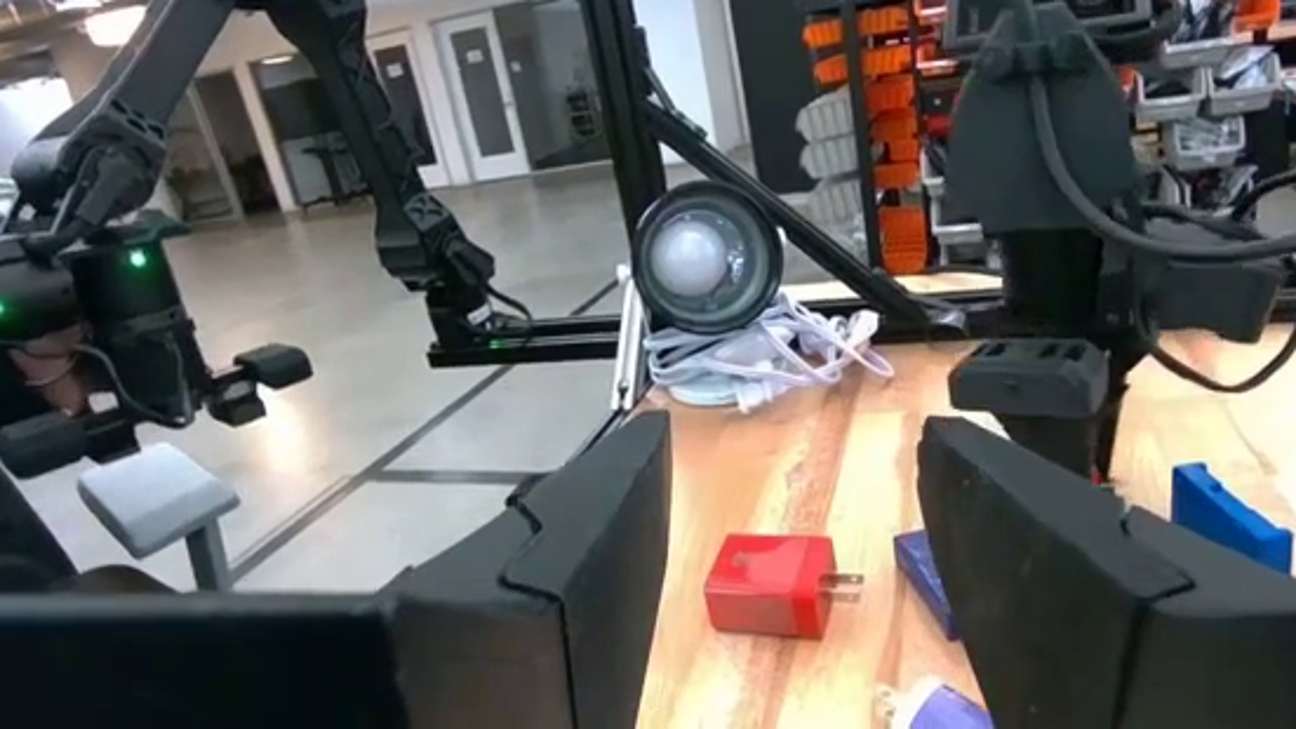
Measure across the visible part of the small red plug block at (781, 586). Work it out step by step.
Physical span ≈ 4.6 cm
Opposite edges: (778, 633), (785, 537)
Span in the image = √((785 - 778)² + (633 - 537)²) = 96 px
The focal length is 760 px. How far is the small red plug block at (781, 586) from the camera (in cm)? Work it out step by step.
Depth = focal length × physical span / span in the image = 760 × 4.6 / 96 = 36.4 cm
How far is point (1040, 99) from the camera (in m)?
0.261
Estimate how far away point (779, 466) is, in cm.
50.8
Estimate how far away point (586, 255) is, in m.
3.750
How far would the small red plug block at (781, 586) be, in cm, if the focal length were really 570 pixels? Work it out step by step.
Depth = focal length × physical span / span in the image = 570 × 4.6 / 96 = 27.3 cm
